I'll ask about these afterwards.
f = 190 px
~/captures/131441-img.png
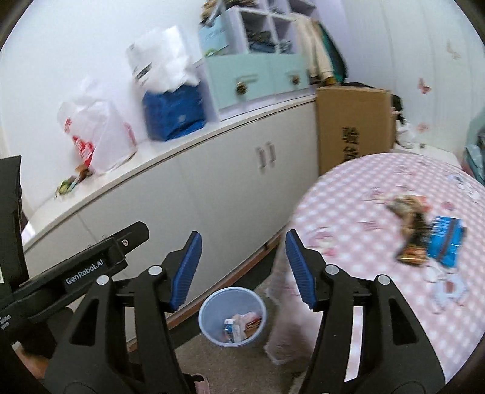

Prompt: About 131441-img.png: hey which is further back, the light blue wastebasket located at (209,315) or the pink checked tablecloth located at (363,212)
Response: The light blue wastebasket

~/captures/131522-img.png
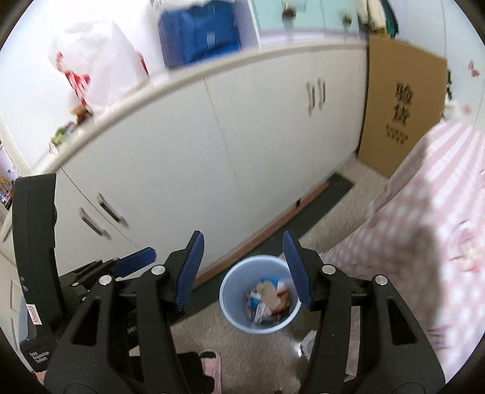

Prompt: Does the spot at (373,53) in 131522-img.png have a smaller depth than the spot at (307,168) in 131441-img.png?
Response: Yes

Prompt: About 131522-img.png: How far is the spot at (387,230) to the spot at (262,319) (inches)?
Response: 24.8 in

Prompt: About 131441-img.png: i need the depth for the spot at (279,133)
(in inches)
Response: 34.9 in

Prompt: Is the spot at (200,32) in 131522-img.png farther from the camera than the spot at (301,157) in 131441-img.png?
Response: No

